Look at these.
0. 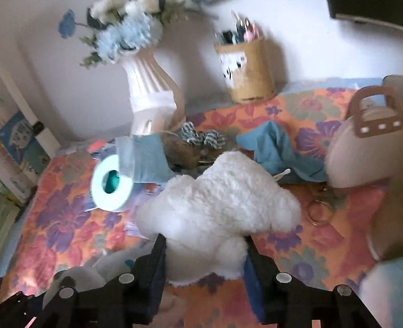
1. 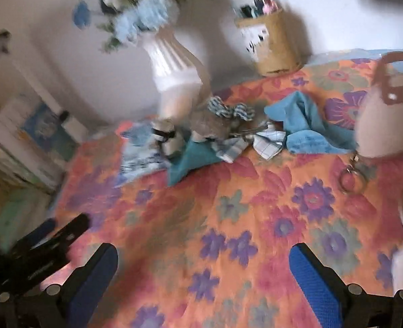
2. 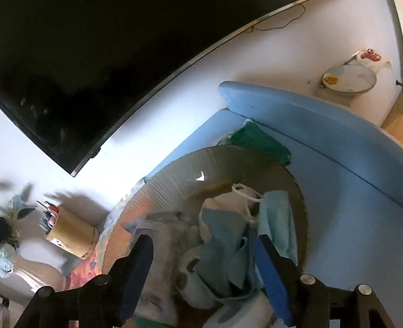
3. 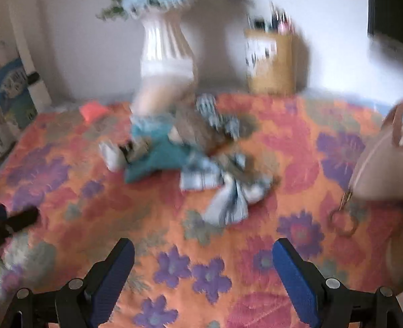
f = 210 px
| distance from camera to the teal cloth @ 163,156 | 21.0cm |
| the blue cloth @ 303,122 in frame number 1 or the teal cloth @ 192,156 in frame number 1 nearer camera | The blue cloth |
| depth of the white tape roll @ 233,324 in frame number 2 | 12.3cm |
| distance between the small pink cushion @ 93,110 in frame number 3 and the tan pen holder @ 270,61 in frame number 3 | 30.8cm |
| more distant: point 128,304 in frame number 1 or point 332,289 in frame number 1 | Point 128,304 in frame number 1 |
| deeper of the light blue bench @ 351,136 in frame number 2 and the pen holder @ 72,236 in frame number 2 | The pen holder |
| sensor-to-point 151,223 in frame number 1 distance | 23.5cm |
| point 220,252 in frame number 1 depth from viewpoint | 17.3cm |
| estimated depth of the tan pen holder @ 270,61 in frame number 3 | 28.9cm |
